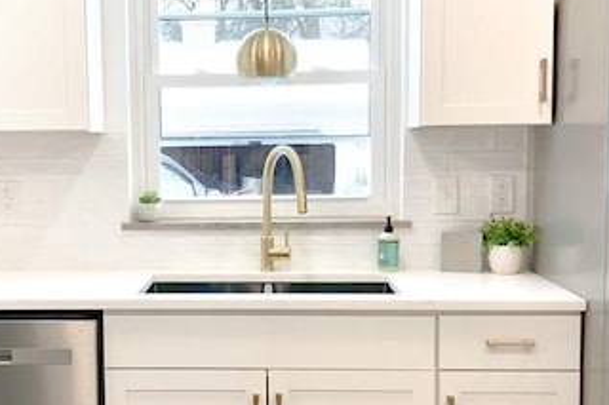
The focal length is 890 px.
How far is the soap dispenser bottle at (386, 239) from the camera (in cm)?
294.3
